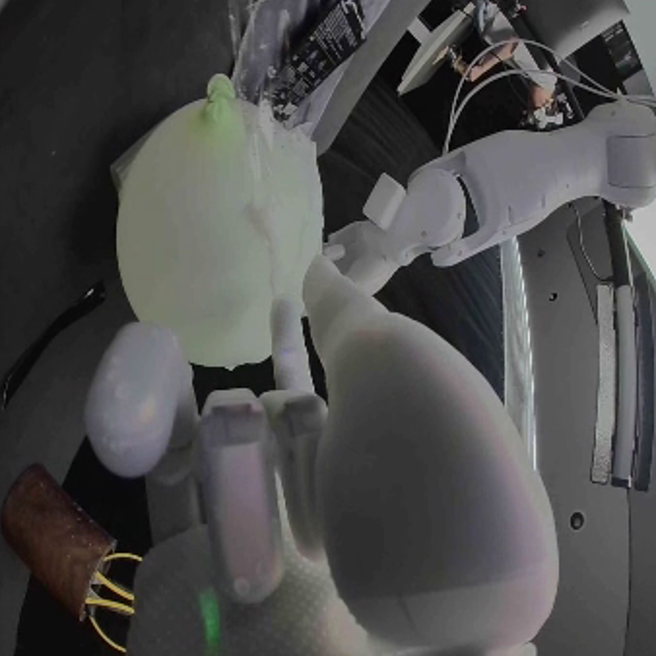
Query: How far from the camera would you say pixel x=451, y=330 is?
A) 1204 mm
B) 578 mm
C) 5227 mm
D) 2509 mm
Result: A
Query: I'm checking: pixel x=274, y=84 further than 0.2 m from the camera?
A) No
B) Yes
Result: B
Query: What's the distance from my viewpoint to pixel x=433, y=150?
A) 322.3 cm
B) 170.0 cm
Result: B
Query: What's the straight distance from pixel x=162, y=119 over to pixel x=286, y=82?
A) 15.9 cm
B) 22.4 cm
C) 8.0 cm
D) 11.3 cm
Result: A
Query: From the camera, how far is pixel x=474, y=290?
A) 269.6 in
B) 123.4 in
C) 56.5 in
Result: C
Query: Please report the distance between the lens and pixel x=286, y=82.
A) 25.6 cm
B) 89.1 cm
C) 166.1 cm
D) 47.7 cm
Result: A
